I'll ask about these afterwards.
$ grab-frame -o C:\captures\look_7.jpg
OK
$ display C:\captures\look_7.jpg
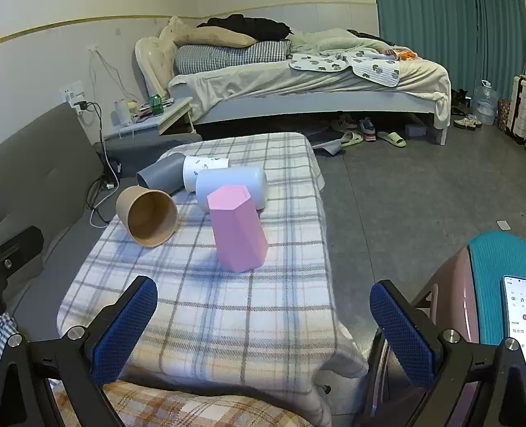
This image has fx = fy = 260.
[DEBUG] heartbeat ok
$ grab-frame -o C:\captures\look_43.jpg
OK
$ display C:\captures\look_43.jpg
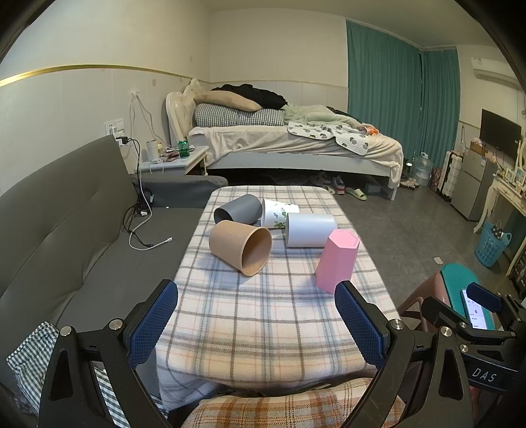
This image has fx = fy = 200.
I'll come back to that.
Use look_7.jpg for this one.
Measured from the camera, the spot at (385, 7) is 199.3 centimetres away.
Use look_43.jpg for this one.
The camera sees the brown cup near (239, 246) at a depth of 31.7 centimetres.
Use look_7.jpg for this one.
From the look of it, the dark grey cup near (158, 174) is 45.3 centimetres from the camera.
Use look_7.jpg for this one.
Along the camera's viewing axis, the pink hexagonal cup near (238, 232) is 28.8 centimetres out.
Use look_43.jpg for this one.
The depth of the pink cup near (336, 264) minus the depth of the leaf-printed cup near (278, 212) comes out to -15.3 centimetres.
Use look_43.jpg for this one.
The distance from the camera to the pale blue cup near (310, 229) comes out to 38.4 centimetres.
